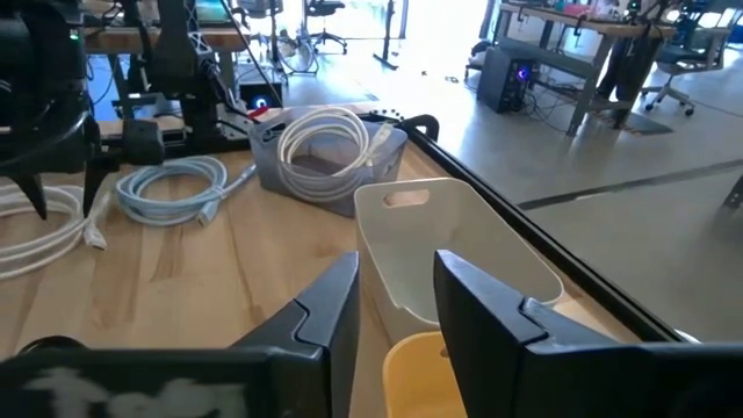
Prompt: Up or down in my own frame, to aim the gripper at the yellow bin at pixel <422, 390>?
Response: down

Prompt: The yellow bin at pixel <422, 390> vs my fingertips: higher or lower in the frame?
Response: lower

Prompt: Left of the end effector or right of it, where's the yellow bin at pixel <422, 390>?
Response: right

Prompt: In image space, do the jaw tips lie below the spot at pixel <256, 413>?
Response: no

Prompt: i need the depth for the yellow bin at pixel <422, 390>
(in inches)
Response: 11.2

